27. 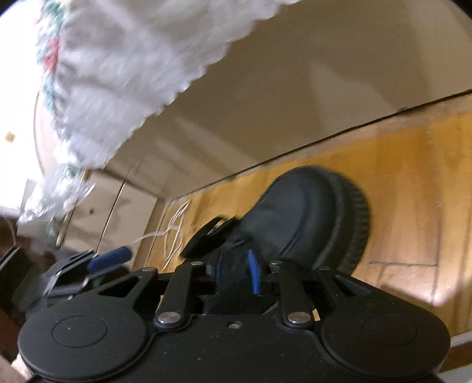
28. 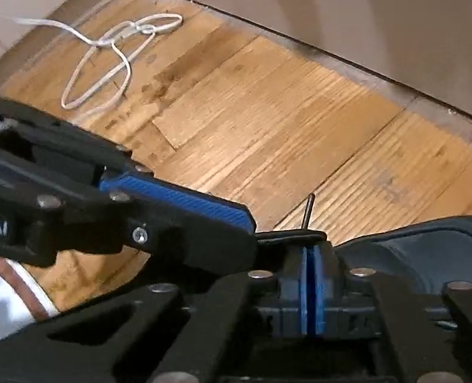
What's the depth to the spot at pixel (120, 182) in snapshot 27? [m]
about 0.817 m

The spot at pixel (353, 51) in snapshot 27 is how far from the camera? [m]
about 0.153 m

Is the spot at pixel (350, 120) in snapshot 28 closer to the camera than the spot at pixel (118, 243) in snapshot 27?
yes

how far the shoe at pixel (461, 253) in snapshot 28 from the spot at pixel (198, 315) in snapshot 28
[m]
about 0.126 m

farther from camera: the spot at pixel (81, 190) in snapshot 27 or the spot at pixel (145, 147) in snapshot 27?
the spot at pixel (81, 190) in snapshot 27

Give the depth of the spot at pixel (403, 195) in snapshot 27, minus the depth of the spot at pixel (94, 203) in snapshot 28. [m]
0.034 m

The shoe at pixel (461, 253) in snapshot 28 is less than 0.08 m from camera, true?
no

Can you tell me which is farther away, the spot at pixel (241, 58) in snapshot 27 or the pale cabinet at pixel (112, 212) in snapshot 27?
the pale cabinet at pixel (112, 212) in snapshot 27

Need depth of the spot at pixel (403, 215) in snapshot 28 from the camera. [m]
about 0.269 m

